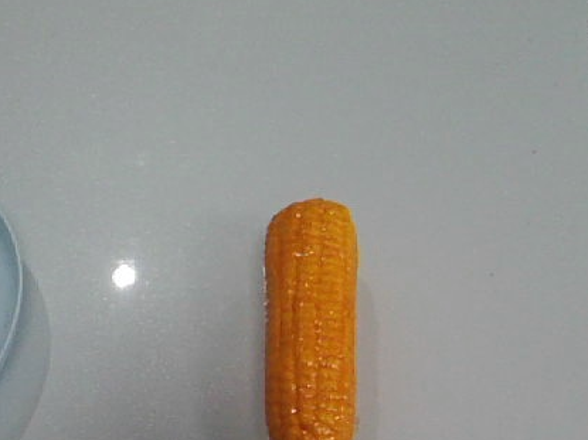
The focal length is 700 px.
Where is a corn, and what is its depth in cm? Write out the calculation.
Pixel: (311, 239)
Edges: (267, 346), (354, 346)
Apparent span = 354 − 267 = 87 px
Physical span ≈ 3.8 cm
Depth = focal length × physical span / apparent span = 700 × 3.8 / 87 = 30.6 cm
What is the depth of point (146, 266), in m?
0.365
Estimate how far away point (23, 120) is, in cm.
41.4
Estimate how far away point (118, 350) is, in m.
0.344
